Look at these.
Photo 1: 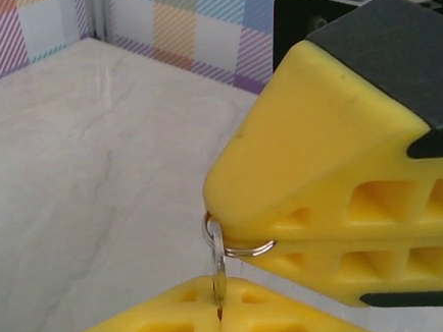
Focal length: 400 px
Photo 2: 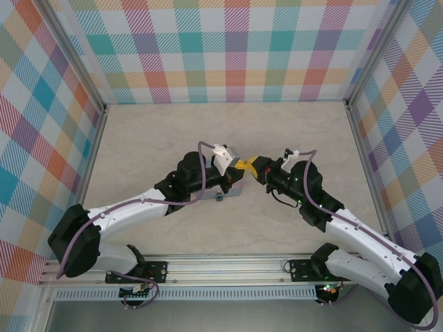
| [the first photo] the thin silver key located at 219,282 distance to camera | 8cm |
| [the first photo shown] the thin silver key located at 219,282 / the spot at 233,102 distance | 55cm |
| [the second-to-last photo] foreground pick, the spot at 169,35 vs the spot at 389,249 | the spot at 389,249 |
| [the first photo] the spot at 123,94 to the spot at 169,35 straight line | 20cm |
